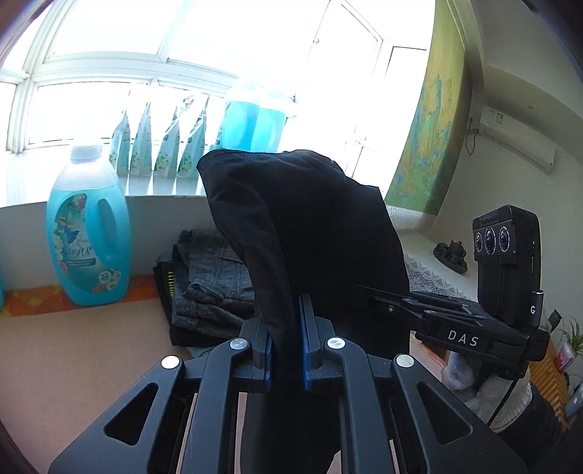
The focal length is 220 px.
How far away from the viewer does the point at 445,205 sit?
1.268m

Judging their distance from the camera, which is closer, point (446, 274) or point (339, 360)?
point (339, 360)

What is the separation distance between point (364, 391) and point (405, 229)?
119.1 cm

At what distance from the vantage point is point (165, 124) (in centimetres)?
38.1

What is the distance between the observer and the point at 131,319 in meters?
0.286

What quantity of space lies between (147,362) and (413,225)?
1.314 m

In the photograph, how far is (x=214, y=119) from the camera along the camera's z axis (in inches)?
16.84

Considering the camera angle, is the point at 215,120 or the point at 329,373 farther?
the point at 215,120

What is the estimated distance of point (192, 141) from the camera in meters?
0.431

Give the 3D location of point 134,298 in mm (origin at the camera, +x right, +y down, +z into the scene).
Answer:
(-278, 98, 327)

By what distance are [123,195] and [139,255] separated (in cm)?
13.8

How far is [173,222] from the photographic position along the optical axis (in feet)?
1.225

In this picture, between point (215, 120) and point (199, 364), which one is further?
point (215, 120)

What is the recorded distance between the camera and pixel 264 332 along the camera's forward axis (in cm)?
8.6

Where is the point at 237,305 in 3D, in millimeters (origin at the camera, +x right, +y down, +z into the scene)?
(-71, 86, 300)

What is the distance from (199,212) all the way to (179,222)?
0.045 metres

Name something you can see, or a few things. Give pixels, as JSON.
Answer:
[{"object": "blue detergent bottle", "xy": [87, 233]}]

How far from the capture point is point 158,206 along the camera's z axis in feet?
1.123
